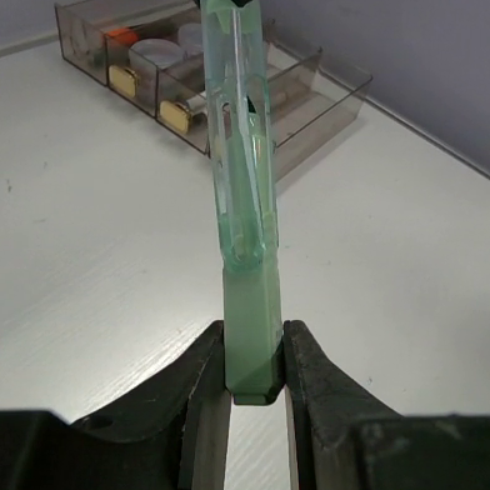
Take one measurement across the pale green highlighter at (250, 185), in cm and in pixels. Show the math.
Physical span ≈ 1.5 cm
Edges: (215, 188), (272, 184)
Apparent span = √((272 − 215)² + (188 − 184)²) = 57 px
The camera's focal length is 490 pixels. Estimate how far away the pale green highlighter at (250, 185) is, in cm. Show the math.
Distance from the camera = focal length × physical span / apparent span = 490 × 1.5 / 57 = 12.9 cm
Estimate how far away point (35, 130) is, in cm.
50.7
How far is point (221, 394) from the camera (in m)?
0.129
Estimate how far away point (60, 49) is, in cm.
60.6
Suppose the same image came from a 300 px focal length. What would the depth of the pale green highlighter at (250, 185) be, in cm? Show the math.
Distance from the camera = focal length × physical span / apparent span = 300 × 1.5 / 57 = 7.9 cm
